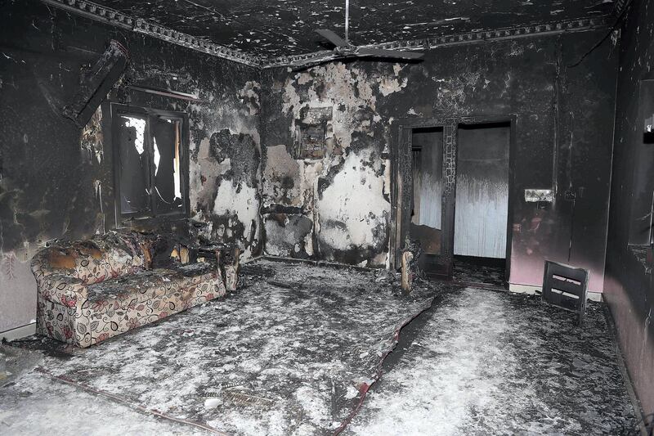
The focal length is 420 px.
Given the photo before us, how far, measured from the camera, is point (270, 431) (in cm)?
264

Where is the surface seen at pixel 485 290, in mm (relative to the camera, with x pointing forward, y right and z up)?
(5887, 2230, -1026)

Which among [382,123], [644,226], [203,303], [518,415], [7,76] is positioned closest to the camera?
[518,415]

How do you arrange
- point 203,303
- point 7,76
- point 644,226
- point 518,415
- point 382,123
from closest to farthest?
point 518,415 < point 644,226 < point 7,76 < point 203,303 < point 382,123

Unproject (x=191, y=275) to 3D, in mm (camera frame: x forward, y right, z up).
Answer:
(4914, -1592, -674)

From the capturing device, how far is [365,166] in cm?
674

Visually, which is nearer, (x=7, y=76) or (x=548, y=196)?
(x=7, y=76)

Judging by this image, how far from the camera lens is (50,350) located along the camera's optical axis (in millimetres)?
3791

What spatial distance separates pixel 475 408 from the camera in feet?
9.61

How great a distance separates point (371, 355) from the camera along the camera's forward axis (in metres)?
3.74

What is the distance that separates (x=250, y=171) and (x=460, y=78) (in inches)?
148

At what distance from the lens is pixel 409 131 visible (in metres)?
6.48

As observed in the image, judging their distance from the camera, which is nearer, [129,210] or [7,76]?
[7,76]

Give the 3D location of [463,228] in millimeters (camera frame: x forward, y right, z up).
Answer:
(8359, 2725, -213)

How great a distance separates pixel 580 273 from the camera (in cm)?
468

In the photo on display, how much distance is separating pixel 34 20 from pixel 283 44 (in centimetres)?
324

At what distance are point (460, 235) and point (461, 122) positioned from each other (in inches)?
118

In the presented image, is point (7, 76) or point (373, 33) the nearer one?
point (7, 76)

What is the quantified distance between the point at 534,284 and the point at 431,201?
10.2ft

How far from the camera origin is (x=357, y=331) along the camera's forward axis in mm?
4348

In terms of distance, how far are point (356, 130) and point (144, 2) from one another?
11.3ft

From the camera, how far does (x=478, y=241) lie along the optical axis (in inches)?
323

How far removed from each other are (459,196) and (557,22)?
147 inches
